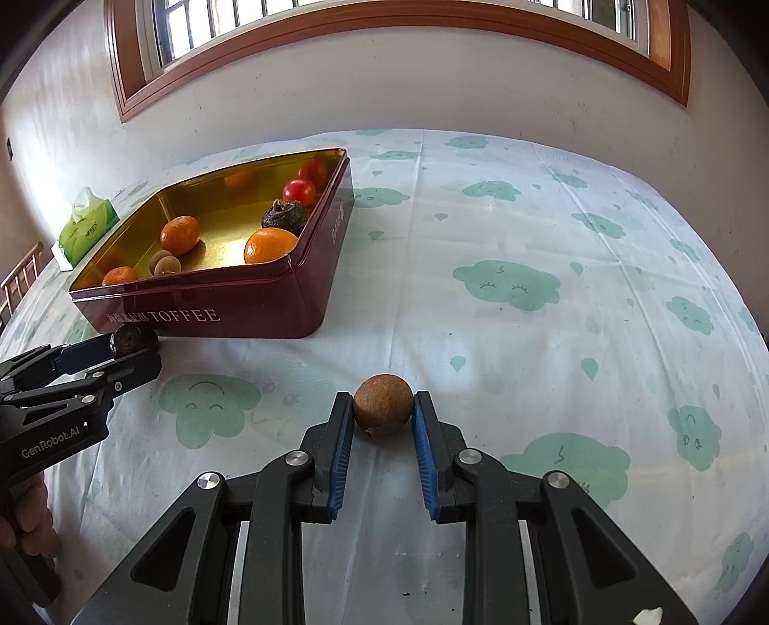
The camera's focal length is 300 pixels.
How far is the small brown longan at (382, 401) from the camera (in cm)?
11.8
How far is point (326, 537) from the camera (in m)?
0.094
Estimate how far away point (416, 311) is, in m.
0.166
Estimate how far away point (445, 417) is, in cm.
12.5
